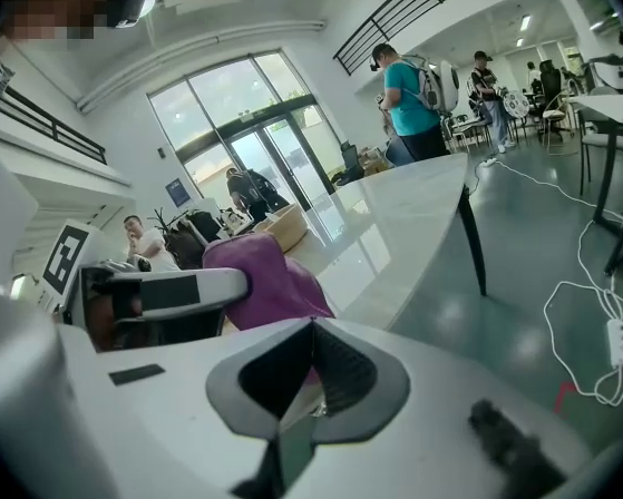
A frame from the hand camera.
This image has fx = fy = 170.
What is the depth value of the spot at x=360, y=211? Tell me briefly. Along the camera's viewing axis, the spot at x=360, y=211 is 437 millimeters out.
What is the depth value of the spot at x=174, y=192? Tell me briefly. Along the camera's viewing axis, the spot at x=174, y=192 is 2310 millimeters out.
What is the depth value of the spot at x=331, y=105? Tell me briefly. Along the camera's viewing axis, the spot at x=331, y=105 is 3144 millimeters out.
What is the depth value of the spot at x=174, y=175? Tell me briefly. Along the camera's viewing axis, the spot at x=174, y=175 is 2261 millimeters out.
